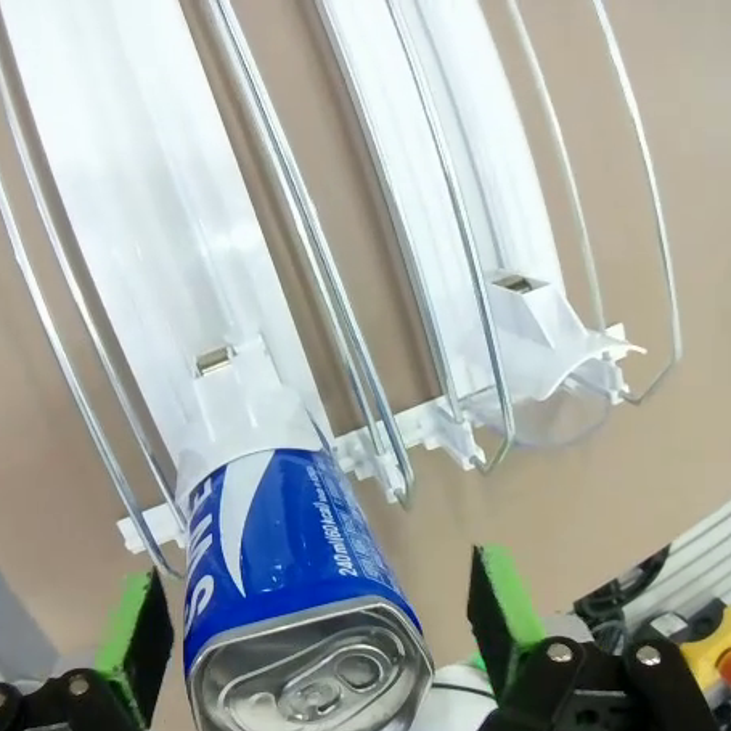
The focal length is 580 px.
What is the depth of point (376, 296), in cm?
22.8
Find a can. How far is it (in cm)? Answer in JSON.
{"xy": [306, 657], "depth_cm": 10.7}
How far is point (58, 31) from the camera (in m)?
0.171
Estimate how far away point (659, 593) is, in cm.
51.5
